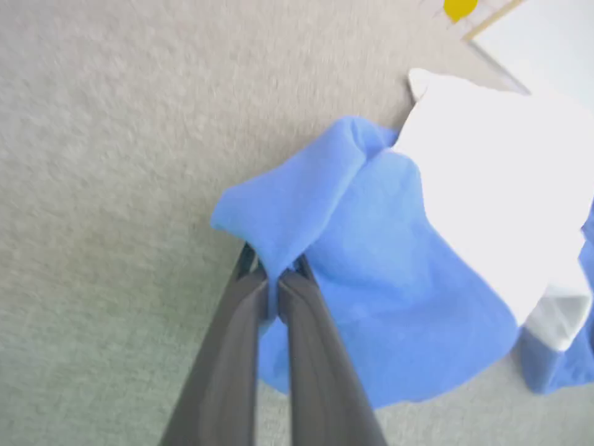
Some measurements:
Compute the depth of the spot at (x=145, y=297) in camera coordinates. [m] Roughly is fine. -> around 0.12 m
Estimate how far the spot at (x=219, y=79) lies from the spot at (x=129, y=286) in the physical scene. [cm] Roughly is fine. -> around 12 cm
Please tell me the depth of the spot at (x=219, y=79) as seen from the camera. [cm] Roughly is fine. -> around 16 cm
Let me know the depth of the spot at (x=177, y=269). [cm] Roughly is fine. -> around 13 cm
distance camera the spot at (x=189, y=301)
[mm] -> around 127 mm
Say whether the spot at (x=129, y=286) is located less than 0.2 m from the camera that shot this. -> yep
